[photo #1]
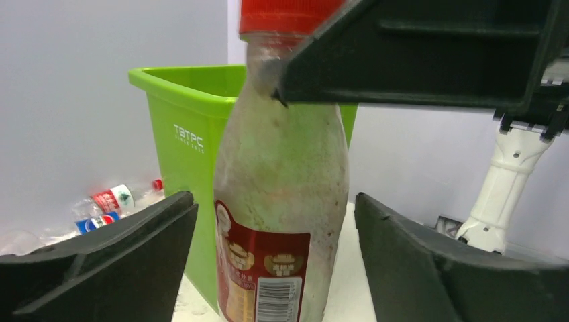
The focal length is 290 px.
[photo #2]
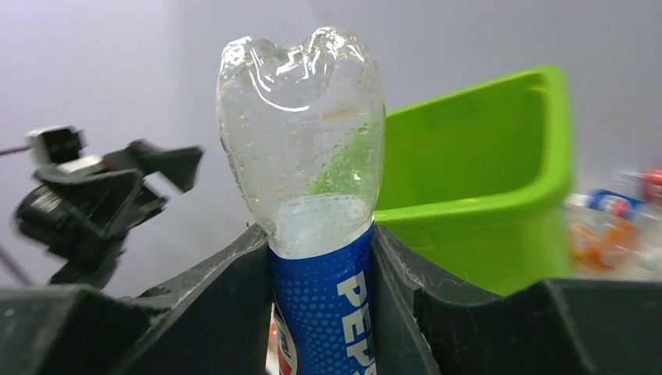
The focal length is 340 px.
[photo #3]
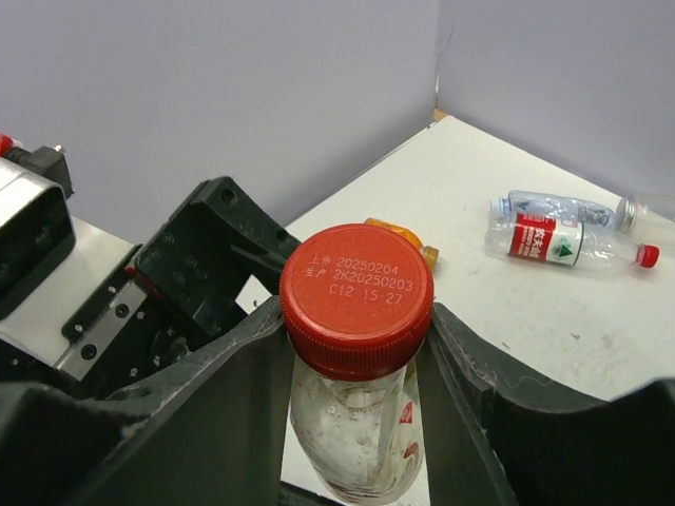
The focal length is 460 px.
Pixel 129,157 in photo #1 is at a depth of 754 mm.
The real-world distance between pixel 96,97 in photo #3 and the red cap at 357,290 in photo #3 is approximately 516 mm.
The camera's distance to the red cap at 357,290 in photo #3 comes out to 112 mm.
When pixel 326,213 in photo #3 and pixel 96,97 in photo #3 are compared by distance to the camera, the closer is pixel 96,97 in photo #3.
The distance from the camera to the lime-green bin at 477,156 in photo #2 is 535 mm.
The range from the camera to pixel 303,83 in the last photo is 693 mm.
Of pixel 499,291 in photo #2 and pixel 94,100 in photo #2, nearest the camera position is pixel 499,291 in photo #2.
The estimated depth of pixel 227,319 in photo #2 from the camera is 73 mm.
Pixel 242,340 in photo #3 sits 104 mm from the camera.
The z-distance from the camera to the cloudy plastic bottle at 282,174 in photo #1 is 97 mm.
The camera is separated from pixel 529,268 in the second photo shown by 300 mm.
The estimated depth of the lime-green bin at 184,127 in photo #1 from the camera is 375 mm.
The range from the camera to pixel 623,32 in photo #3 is 592 mm.
